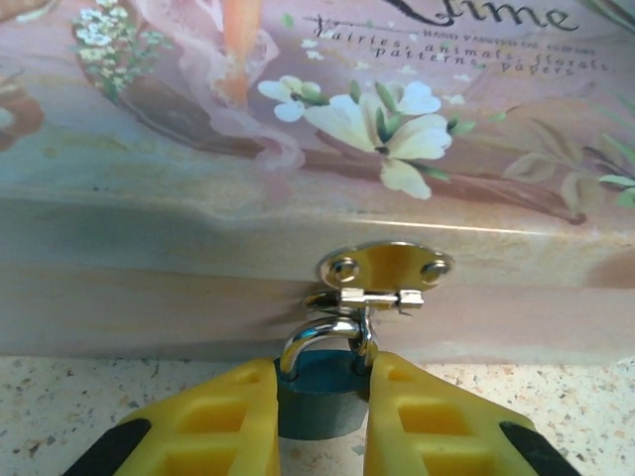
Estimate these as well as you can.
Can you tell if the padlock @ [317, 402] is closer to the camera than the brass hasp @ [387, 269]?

No

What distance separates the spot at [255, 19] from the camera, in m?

0.084 metres

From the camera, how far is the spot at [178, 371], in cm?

12.2 centimetres

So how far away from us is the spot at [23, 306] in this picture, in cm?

8.7 centimetres

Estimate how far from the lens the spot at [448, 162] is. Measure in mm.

69 millimetres

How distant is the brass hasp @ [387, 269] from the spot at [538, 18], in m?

0.089 metres

